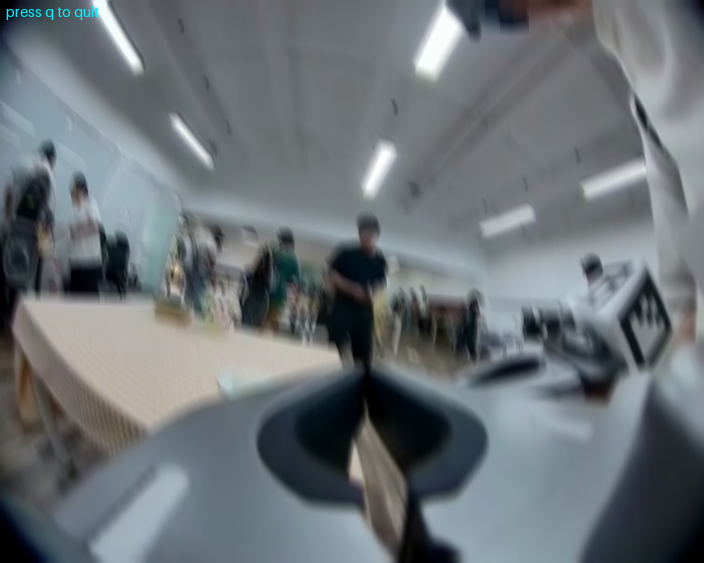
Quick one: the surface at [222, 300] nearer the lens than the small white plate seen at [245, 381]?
No
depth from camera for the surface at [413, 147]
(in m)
Around 2.63 metres
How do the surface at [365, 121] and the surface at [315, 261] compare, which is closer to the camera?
The surface at [365, 121]
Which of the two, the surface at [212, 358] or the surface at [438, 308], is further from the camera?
The surface at [438, 308]
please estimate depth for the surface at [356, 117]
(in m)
Around 2.35 metres
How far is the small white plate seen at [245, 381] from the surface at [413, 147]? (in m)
Around 3.57 metres
